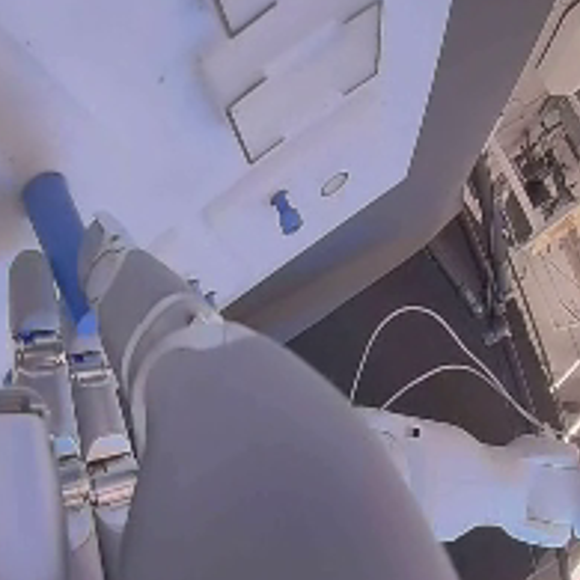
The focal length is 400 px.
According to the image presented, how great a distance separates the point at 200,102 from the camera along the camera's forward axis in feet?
0.509

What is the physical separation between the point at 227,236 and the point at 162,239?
5.4 cm

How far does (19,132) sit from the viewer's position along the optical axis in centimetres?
10.7

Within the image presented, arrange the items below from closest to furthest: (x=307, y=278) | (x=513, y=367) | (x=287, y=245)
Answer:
1. (x=287, y=245)
2. (x=307, y=278)
3. (x=513, y=367)

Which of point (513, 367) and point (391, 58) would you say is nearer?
point (391, 58)

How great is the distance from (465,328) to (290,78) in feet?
2.395

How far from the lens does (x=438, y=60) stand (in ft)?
0.786

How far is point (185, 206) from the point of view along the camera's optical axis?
20.4cm

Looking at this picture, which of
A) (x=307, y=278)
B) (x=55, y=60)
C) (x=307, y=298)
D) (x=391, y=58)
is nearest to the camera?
(x=55, y=60)

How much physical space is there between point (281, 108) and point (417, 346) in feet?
2.232

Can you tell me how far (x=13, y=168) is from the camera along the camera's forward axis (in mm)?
114

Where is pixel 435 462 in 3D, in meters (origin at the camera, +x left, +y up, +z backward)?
(-0.164, -0.141, -0.412)

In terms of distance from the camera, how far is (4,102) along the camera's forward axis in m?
0.095

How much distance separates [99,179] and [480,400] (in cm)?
78.8

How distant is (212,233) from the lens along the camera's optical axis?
24.2cm

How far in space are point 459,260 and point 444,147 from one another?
0.488 m

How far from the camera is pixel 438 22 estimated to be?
20.6 centimetres

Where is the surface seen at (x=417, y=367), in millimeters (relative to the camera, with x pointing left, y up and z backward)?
(-250, -111, -767)

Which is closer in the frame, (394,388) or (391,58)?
(391,58)

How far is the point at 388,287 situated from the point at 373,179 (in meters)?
0.487

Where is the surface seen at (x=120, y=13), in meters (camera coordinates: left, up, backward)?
(0.045, 0.068, -0.104)

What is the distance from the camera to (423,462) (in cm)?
40.8

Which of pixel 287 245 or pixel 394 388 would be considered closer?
pixel 287 245
